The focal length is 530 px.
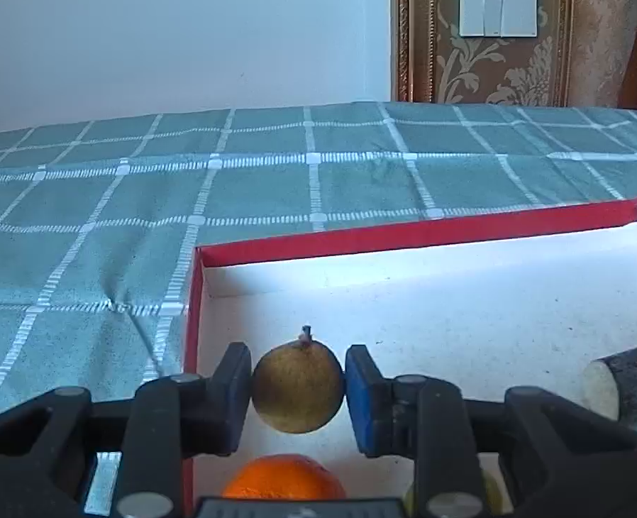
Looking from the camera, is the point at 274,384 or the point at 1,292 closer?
the point at 274,384

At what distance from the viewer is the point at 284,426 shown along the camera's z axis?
0.144 metres

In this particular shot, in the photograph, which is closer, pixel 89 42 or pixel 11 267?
pixel 11 267

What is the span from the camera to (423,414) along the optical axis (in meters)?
0.091

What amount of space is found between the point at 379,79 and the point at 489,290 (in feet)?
2.054

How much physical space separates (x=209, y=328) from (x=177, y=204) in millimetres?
167

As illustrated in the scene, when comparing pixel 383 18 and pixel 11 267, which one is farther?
pixel 383 18

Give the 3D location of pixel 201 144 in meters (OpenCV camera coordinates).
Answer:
(-0.121, -0.118, 0.531)

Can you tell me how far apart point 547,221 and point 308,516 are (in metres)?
0.311

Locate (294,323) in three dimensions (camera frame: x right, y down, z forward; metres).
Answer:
(-0.013, 0.035, 0.289)

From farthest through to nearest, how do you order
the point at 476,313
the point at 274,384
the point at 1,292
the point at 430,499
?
the point at 1,292 → the point at 476,313 → the point at 274,384 → the point at 430,499

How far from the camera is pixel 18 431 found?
3.19 inches

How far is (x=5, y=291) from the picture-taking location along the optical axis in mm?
313

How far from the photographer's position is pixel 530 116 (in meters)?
0.606

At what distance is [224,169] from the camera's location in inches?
18.62

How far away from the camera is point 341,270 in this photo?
31.2cm

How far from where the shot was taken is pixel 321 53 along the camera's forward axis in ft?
2.688

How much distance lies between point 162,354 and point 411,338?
0.132 m

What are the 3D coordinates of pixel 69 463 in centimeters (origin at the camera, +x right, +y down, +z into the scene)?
(-4.1, 3.5, 7.6)

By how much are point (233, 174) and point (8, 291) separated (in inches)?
8.86

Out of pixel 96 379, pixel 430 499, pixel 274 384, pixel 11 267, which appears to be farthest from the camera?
pixel 11 267

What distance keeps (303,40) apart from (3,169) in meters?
0.515

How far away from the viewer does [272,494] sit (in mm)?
159
